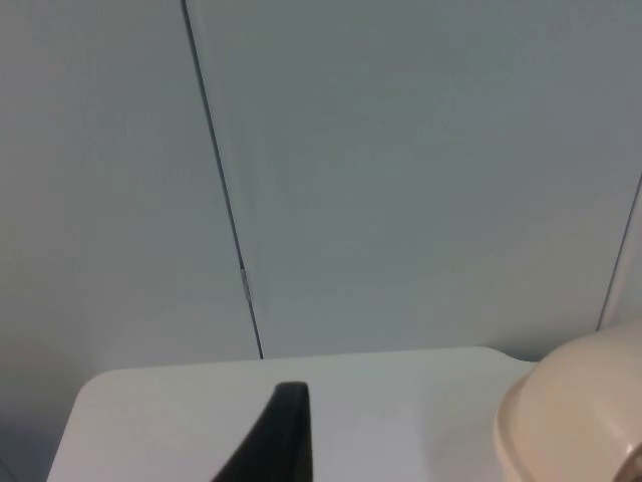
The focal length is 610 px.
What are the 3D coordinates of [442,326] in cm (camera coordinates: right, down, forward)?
(13.7, 8.7, 71.4)

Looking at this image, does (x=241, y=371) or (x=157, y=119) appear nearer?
(x=157, y=119)

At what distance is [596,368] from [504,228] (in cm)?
22.7

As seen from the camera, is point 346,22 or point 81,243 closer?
point 346,22

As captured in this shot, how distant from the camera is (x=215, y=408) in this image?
0.69 meters

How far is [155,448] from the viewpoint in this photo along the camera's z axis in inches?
25.86

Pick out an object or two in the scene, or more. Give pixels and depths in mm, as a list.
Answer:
- grey partition wall (402, 171): 577 mm

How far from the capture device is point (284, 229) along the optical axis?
2.028 ft

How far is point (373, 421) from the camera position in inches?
26.12

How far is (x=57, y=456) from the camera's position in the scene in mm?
658

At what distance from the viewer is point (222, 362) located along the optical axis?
742 mm

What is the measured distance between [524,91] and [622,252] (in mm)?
229

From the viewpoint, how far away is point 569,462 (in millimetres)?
421

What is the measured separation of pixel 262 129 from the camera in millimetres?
545

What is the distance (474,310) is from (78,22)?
487 millimetres

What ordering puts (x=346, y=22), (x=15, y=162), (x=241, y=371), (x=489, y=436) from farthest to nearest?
(x=241, y=371) > (x=489, y=436) > (x=15, y=162) > (x=346, y=22)

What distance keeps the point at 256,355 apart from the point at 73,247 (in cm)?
24.2

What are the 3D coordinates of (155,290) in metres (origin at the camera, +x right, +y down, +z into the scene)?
(-0.182, 0.042, 0.666)
